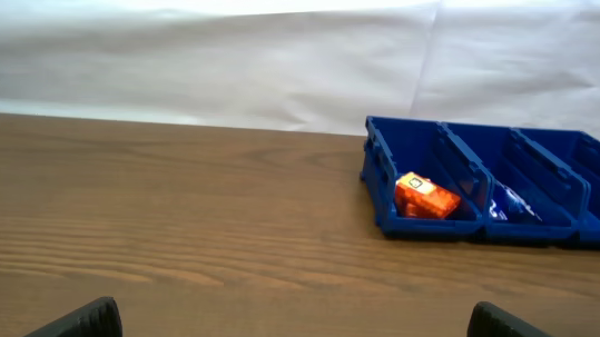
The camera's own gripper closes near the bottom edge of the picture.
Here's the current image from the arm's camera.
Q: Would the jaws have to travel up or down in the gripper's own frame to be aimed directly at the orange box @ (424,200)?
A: To aim directly at the orange box @ (424,200), the end effector must shift, in its own frame, down.
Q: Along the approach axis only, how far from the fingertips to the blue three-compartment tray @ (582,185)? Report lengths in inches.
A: About 10.6 inches, forward only.
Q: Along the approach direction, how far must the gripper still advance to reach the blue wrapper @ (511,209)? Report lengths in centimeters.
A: About 29.1 centimeters.
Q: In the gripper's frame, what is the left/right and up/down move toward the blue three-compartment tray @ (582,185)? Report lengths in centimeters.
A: Go 27.8 centimeters to the right and 8.1 centimeters down.
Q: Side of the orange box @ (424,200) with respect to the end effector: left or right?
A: I'm going with right.
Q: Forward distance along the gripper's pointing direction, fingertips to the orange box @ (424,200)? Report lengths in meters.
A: 0.275 meters from the fingertips.
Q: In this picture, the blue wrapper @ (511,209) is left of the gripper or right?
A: I'm going with right.
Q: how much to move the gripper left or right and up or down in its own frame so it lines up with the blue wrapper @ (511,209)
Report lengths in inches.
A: The in-plane displacement from the gripper axis to the blue wrapper @ (511,209) amounts to 9.1 inches to the right and 4.8 inches down.
